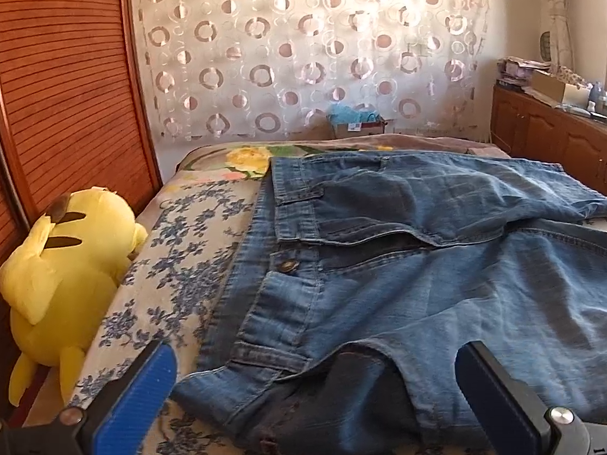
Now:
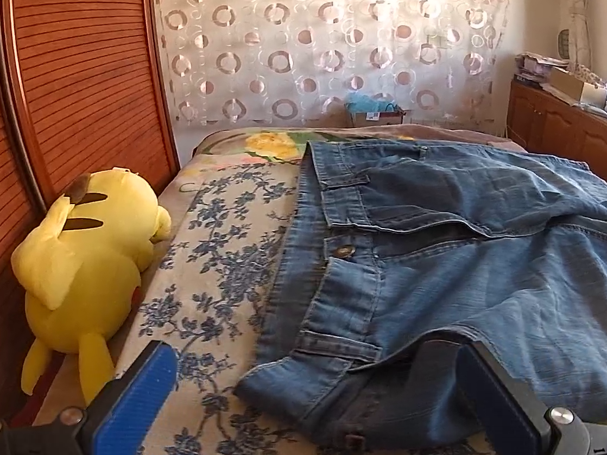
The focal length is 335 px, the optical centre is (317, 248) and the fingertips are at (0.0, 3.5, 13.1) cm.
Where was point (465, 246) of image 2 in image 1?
[412, 256]
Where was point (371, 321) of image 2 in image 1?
[304, 333]
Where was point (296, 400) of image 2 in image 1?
[221, 406]
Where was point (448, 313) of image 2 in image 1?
[383, 325]
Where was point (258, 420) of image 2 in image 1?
[193, 425]
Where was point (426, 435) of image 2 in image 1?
[338, 445]
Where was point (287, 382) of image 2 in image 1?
[216, 390]
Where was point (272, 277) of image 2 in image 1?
[220, 291]
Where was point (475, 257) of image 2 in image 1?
[421, 267]
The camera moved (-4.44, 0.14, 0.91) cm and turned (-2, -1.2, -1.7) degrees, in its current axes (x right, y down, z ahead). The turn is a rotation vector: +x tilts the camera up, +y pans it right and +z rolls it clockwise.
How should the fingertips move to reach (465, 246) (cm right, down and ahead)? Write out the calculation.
Same point in image 1: (412, 256)
Lens distortion: too large to triangulate
Depth: about 28.9 cm
Right of the camera: about 13.7 cm
Down from the camera: about -0.2 cm
Offset = (right, down, depth) - fingertips = (13.7, -0.2, 28.9) - (0.0, 3.5, 13.1) = (13.7, -3.7, 15.8) cm
Between the fingers? no
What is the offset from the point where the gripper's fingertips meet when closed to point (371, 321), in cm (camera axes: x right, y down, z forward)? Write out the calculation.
Same point in image 1: (304, 333)
Lens distortion: small
Corrected for the turn = (304, 333) rotated by (2, 1.2, 1.7) degrees = (309, 320)
Parallax in x = 309 - 371 = -62 px
Pixels from centre = 309 - 317 = -8 px
Depth = (focal length * move right - pixels from centre * move ahead) / parallax = (335 * (-4.44) - (-8) * 0.91) / (-62) = (-1487.4 - (-7.28)) / (-62) = -1480.12 / (-62) = 23.9 cm
Right of the camera: about 3.9 cm
Down from the camera: about 5.4 cm
Offset = (right, down, depth) - fingertips = (3.9, 5.4, 23.9) - (0.0, 3.5, 13.1) = (3.9, 1.9, 10.8) cm
Between the fingers? no
